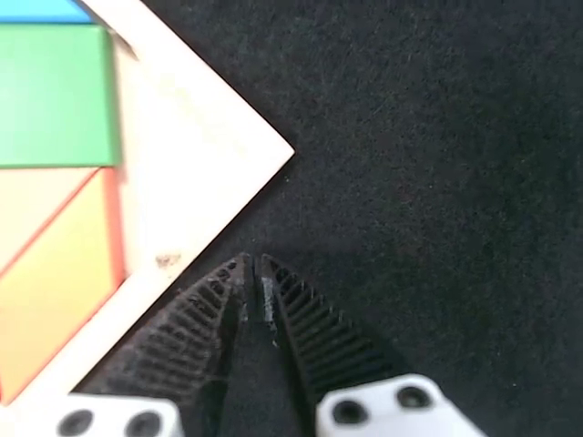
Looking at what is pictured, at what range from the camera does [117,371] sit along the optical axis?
8.6 cm

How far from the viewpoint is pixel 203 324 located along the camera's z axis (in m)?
0.100

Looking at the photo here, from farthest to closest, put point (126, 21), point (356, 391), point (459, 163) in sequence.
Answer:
point (459, 163), point (126, 21), point (356, 391)

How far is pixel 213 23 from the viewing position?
0.120 m

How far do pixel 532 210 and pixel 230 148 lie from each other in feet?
0.347

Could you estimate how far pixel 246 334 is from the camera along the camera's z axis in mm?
137

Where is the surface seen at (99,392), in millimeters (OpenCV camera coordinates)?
(-36, 35, 81)

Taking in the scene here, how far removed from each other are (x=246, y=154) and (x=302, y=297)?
0.150 ft

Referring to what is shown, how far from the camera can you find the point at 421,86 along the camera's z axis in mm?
131

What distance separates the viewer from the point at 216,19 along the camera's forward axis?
120 mm

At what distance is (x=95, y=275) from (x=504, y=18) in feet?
0.487

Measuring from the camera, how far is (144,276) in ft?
0.420

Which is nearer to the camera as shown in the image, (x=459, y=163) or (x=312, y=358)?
(x=312, y=358)

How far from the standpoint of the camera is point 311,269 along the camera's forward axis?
0.449ft

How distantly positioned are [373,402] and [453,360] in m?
0.086

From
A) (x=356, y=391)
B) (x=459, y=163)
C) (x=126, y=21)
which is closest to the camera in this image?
(x=356, y=391)

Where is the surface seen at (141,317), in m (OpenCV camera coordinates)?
(-0.046, 0.033, 0.131)

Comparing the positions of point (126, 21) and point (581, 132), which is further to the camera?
point (581, 132)

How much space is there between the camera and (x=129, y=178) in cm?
12.4

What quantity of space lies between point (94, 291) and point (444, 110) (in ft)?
0.399

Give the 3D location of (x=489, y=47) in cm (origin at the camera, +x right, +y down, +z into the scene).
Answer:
(6.5, -5.2, 13.2)

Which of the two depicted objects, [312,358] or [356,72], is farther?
[356,72]

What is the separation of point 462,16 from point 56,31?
119 millimetres
